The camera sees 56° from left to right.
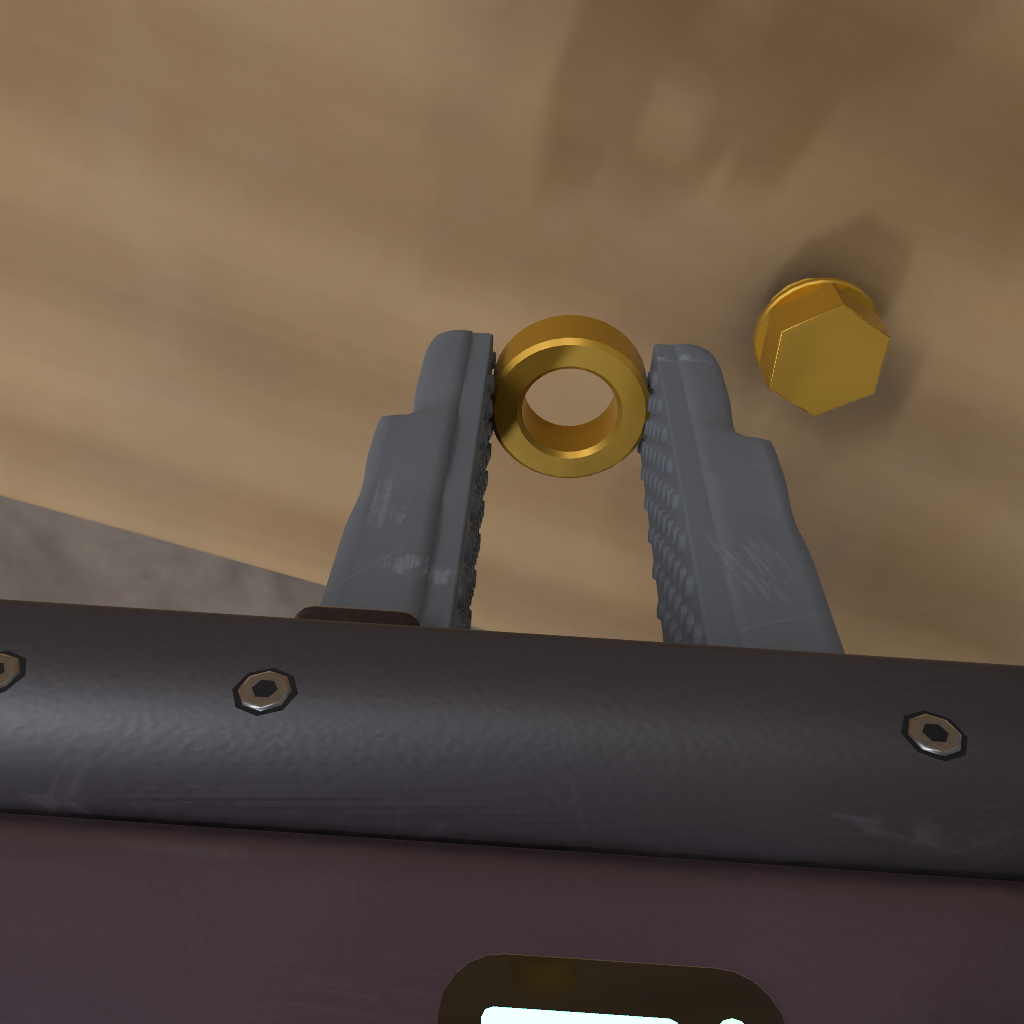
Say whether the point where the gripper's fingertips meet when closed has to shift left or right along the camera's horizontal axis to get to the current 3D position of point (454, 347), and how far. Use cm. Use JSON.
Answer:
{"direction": "left", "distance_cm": 1.9}

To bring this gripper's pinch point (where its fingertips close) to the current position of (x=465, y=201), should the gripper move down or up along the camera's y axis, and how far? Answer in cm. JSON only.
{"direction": "up", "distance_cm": 4.4}

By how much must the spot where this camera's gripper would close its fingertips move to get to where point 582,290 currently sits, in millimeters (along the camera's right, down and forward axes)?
(6, -28, 46)

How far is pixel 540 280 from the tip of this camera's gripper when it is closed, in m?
0.054

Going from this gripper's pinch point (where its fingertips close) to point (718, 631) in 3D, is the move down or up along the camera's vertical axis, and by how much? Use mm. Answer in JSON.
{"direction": "down", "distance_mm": 33}

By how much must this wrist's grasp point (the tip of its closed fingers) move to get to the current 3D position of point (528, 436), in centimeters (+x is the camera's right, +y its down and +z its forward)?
(-0.7, 0.8, -0.5)

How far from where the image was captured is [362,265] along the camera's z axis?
20.7cm

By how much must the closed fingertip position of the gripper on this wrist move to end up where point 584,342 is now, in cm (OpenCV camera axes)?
(0.2, -0.5, -1.5)

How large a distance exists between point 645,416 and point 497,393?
0.079ft

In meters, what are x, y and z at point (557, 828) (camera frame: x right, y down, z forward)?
(0.003, 0.021, 0.063)

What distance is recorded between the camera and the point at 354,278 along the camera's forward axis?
0.685 ft

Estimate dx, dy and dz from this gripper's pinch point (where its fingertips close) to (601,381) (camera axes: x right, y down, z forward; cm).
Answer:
(1.1, -1.0, 5.9)

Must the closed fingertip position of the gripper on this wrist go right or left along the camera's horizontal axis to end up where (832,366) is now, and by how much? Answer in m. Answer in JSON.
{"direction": "right", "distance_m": 0.055}

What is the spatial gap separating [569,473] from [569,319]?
0.026 metres

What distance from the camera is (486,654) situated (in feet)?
0.251

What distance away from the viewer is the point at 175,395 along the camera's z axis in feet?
0.748

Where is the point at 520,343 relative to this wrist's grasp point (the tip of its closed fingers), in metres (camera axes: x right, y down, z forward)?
(-0.008, -0.006, -0.010)

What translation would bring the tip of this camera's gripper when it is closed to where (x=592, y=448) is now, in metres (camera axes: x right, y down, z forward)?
(0.004, 0.010, -0.004)

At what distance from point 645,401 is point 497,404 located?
0.024m

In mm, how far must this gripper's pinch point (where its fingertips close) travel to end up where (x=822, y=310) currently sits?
60
